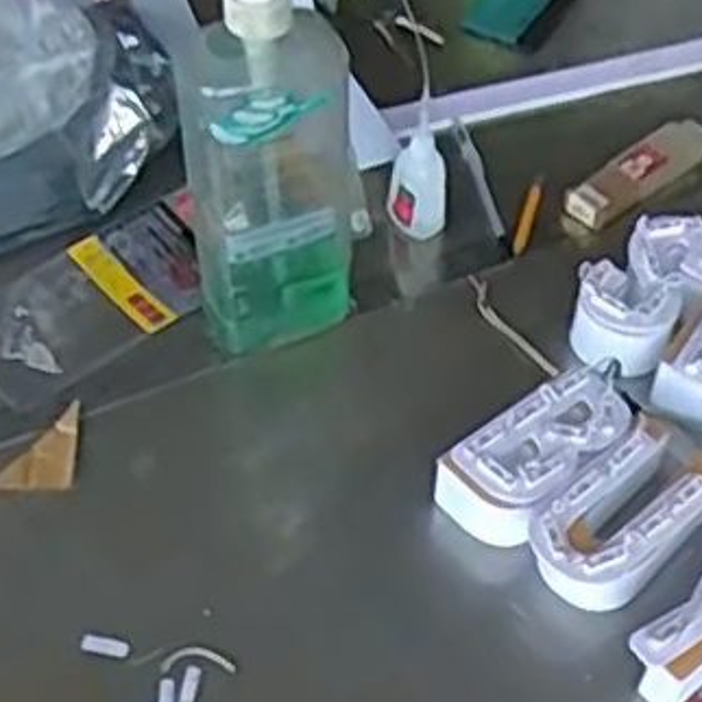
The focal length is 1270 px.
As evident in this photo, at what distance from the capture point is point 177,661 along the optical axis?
68.3cm

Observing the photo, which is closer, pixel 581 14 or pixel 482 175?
pixel 482 175

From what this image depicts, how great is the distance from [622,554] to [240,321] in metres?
0.282

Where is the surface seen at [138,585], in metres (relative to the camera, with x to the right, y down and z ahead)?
(-0.120, 0.132, 0.714)

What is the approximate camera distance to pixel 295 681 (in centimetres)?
67.7

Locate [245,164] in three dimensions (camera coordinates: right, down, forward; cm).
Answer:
(-5.7, -10.1, 71.1)

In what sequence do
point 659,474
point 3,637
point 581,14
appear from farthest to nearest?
point 581,14
point 659,474
point 3,637

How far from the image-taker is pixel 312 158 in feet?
2.393

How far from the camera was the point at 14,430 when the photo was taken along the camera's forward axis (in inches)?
30.66

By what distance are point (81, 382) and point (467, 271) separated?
0.278 metres

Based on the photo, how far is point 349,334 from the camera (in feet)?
2.738

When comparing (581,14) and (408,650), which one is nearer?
(408,650)

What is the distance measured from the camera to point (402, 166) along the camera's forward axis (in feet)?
2.922

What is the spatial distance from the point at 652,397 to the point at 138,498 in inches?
12.85

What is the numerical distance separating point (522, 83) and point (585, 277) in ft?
0.788

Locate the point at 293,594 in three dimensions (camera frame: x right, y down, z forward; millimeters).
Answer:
(-33, 138, 713)

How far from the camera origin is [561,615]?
28.28 inches

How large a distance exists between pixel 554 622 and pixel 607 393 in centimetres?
14.1

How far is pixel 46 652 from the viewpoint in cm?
68.6

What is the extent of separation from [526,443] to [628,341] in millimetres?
115

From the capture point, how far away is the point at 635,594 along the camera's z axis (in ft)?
2.372

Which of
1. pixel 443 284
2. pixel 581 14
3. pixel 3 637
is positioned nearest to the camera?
pixel 3 637

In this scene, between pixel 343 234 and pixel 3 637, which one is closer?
pixel 3 637
